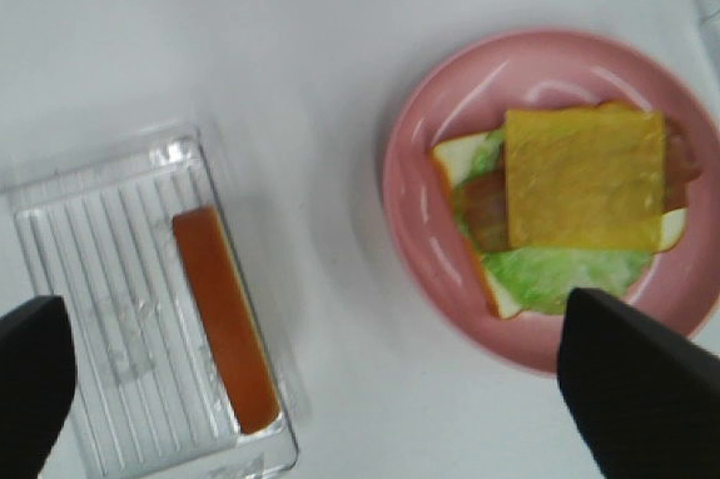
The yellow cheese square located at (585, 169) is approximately 8.8 cm in width.
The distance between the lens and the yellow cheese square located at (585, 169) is 35.2 cm.
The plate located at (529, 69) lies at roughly 39.0 cm from the camera.
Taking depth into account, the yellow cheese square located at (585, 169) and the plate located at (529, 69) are 7.6 cm apart.
